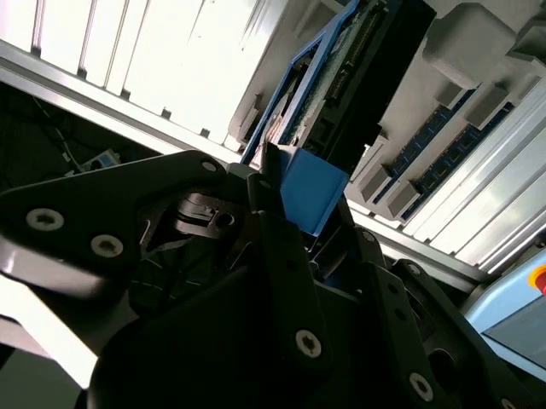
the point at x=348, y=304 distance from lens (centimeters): 8.9
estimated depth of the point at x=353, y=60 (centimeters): 12.3
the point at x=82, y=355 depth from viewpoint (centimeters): 6.2
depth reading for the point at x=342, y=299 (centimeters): 9.0
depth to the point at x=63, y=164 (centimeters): 126.8
